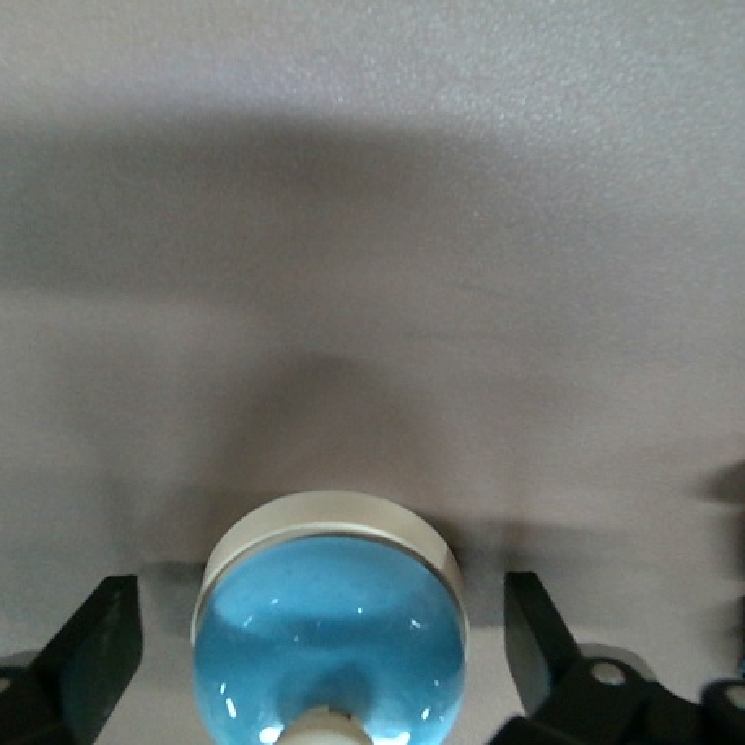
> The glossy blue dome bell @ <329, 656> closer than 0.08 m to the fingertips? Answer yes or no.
yes
